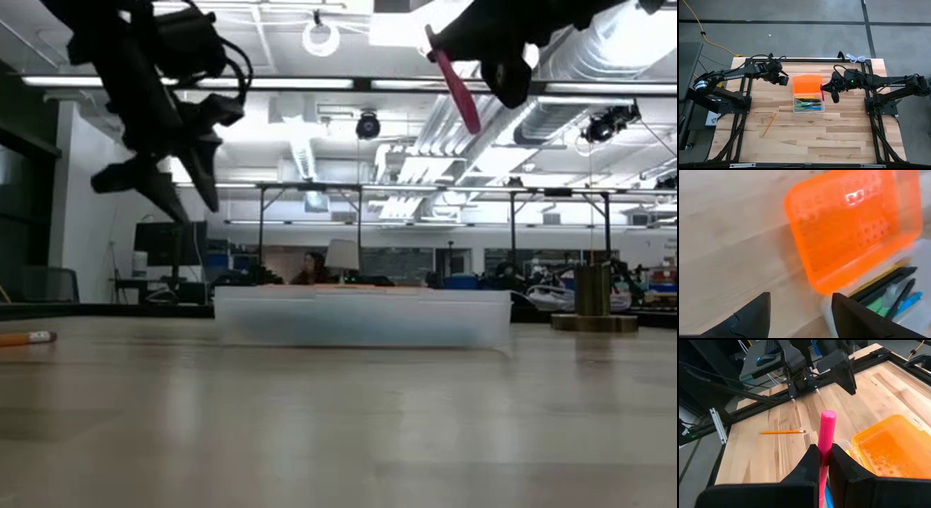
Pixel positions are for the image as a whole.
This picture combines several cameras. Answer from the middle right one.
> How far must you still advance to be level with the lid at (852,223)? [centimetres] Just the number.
17.4
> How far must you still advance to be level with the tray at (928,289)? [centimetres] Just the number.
21.4
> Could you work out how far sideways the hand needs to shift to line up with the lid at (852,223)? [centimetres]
right 8.4
